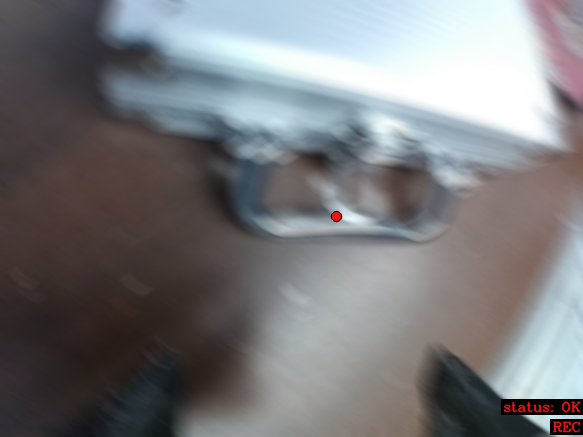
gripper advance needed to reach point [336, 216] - 8.0 cm
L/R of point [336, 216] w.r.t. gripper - Right
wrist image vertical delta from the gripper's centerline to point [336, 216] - 0.3 cm up
